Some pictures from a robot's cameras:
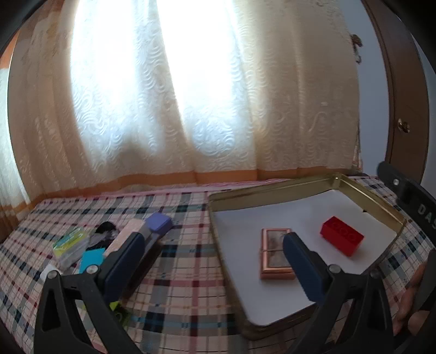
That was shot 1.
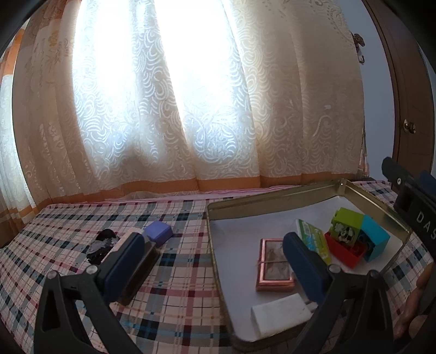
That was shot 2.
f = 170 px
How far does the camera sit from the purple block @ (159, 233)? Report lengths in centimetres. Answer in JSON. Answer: {"estimate_cm": 24.1}
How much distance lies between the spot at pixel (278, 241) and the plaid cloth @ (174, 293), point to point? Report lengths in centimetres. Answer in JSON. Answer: {"estimate_cm": 14.4}
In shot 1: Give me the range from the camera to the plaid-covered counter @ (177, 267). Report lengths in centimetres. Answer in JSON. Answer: {"estimate_cm": 19.2}
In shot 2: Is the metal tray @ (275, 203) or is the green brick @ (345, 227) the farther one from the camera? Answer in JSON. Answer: {"estimate": "metal tray"}
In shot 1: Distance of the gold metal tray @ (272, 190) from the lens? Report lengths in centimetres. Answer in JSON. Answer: {"estimate_cm": 27.3}
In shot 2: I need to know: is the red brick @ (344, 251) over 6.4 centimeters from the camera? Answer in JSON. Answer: {"estimate": true}
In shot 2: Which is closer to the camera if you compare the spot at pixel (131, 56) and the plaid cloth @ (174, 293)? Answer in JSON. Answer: {"estimate": "plaid cloth @ (174, 293)"}
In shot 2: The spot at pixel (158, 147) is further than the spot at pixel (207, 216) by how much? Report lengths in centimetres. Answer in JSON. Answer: {"estimate_cm": 12.4}
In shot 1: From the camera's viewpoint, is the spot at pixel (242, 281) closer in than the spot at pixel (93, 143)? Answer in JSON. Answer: {"estimate": true}
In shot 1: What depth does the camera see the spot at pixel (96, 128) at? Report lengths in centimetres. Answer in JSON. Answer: {"estimate_cm": 31.0}
